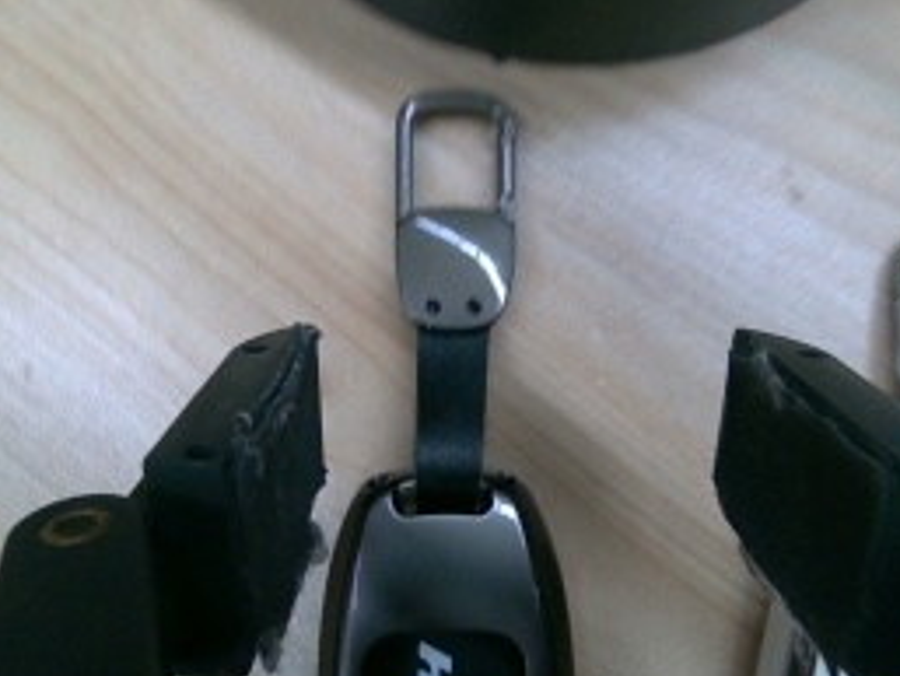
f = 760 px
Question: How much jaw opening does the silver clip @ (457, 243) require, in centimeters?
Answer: around 2.0 centimeters

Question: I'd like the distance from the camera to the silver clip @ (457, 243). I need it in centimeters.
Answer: around 13.0 centimeters

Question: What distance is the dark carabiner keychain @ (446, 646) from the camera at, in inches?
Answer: around 4.6 inches

